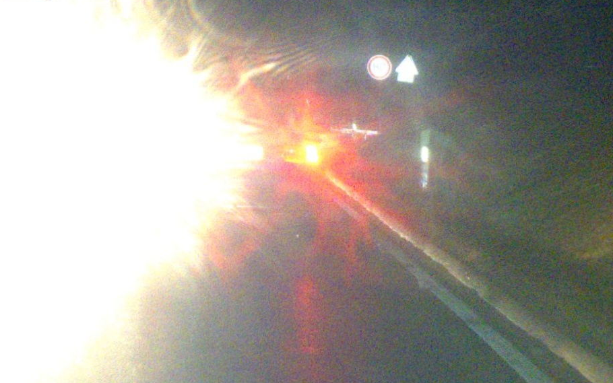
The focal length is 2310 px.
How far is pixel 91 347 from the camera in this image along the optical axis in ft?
44.9

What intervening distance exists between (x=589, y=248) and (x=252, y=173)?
3.33 m

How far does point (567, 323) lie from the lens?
1494cm

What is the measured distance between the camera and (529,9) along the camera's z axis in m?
56.4

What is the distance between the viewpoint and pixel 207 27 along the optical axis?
2250cm

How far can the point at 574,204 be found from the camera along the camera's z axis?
26957 mm

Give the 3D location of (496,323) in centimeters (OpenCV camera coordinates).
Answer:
(130, 90, 1594)

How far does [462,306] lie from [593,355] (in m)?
3.93

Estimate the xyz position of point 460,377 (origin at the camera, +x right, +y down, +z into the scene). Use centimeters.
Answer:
(85, 102, 1276)

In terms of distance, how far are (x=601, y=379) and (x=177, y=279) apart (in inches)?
395

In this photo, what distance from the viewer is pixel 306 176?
22.6 m

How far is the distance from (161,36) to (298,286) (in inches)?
109

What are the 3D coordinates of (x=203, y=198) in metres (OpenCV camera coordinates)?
(-1.01, 0.07, 22.58)

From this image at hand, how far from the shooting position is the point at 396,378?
12702 mm

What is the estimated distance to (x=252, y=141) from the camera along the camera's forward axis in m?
22.5

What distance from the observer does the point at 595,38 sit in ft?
148
